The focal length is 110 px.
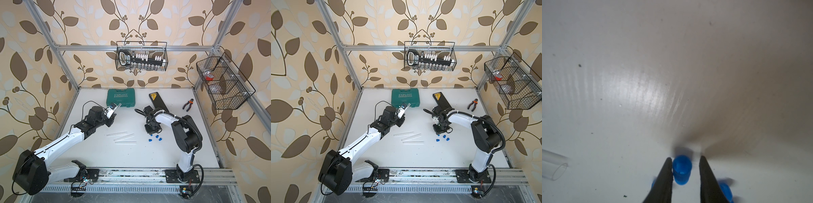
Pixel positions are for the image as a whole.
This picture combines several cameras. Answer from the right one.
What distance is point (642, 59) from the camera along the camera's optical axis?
0.071 metres

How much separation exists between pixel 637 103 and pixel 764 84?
88 mm

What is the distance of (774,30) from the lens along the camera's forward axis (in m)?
0.059

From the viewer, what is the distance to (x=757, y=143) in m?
0.092

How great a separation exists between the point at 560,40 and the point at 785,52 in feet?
0.437

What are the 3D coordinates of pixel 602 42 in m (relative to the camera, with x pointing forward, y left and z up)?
(0.068, 0.044, 0.032)

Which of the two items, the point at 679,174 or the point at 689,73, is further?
the point at 679,174

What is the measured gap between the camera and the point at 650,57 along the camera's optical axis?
0.070m

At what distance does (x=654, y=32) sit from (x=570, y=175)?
0.165 metres

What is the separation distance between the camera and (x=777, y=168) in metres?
0.101

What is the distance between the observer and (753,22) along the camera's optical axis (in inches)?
2.30

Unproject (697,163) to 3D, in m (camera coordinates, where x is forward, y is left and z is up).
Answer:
(0.108, -0.019, -0.055)

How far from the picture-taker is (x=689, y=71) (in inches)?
2.84

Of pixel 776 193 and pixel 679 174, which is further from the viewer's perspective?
pixel 776 193

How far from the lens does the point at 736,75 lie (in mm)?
71

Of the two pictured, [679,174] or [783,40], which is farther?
[679,174]

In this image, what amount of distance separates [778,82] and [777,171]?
8.5 centimetres
